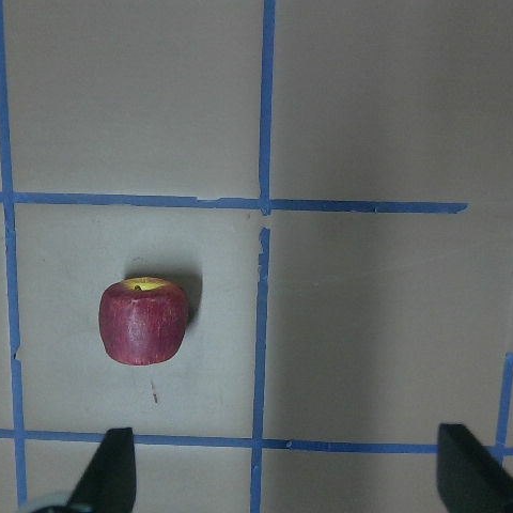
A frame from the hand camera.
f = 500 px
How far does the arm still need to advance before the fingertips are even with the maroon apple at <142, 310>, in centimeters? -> approximately 24.3 centimetres
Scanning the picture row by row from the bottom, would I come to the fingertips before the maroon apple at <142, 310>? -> yes
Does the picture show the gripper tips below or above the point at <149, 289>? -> below
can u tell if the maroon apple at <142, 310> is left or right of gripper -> left
